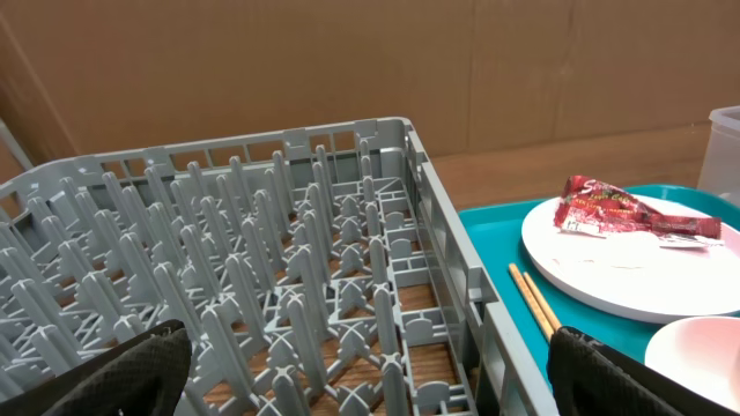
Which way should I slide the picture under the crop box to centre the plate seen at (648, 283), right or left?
left
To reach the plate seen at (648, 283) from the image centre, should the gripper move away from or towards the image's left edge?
away from
